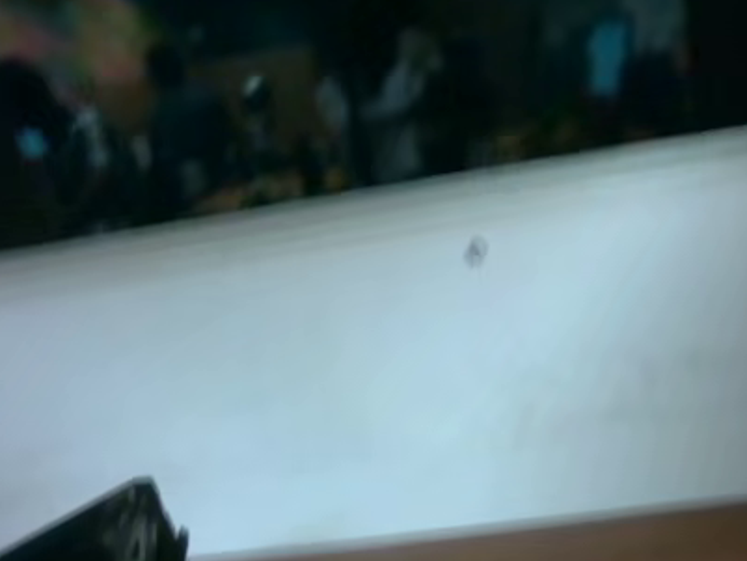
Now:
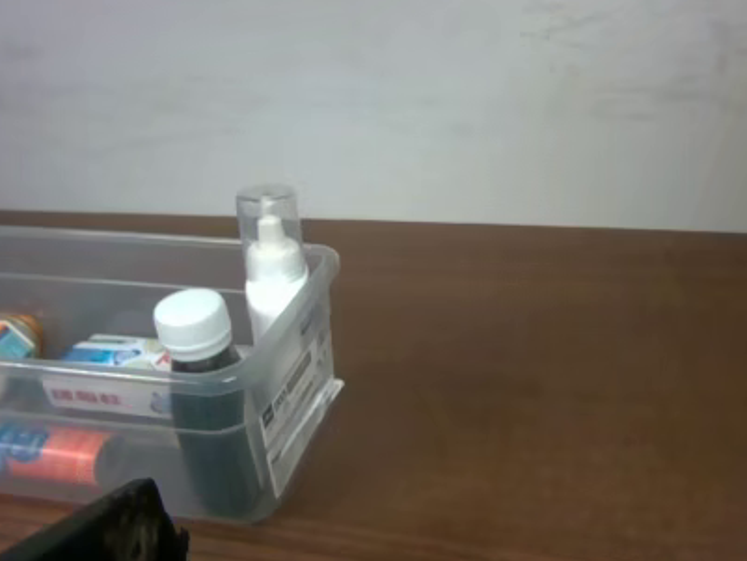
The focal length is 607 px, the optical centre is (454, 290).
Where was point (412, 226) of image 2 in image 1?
[405, 546]
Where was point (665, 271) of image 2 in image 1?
out of view
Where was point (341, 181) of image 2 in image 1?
[333, 513]
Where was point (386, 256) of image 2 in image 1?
out of view
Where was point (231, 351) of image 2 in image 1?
out of view
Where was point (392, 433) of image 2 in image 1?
out of view
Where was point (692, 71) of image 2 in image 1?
[624, 392]
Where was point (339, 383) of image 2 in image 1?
out of view
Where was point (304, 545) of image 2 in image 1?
out of view
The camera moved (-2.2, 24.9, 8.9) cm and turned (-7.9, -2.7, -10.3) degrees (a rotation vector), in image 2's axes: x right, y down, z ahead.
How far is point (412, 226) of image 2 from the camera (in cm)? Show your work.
Match in image 1: (405, 546)
Lens distortion: small
Without the rotation = (405, 546) rotated by (7.9, 2.7, 10.3) degrees = (400, 442)
Shift in y = 442 - 226 = 216 px
Pixels from centre = 442 - 290 = 152 px
Depth = (focal length * move down - pixels from centre * move ahead) / shift = (607 * 24.9 - 152 * 8.9) / 216 = (15114.3 - 1352.8) / 216 = 13761.5 / 216 = 63.7 cm
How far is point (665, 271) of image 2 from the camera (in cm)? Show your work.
Match in image 1: out of view, so can't triangulate
Depth by eye: about 52.9 cm
